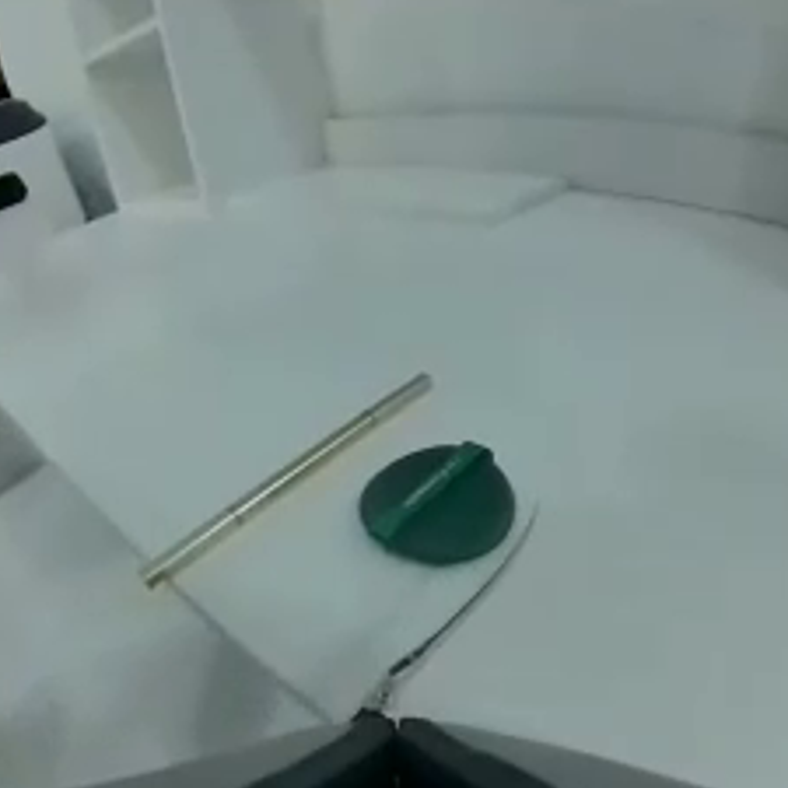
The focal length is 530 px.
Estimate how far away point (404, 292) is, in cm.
35.2
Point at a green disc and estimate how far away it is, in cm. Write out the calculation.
Location: (439, 509)
Endpoints: (366, 524), (509, 489)
Span in pixels = √((509 - 366)² + (524 - 489)²) = 147 px
Actual span ≈ 5.2 cm
Distance from the camera = focal length · actual span / span in pixels = 530 · 5.2 / 147 = 18.7 cm
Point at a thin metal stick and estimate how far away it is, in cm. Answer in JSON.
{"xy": [330, 446], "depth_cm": 22.5}
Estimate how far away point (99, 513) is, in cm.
21.4
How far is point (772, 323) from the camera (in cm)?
28.2
